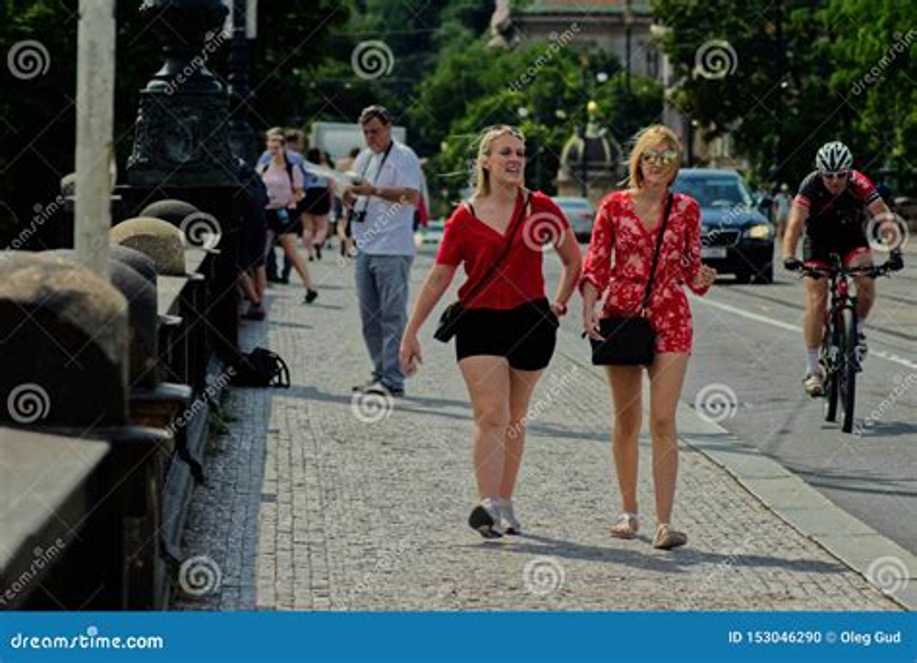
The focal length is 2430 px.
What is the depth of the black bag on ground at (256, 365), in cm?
1614.1
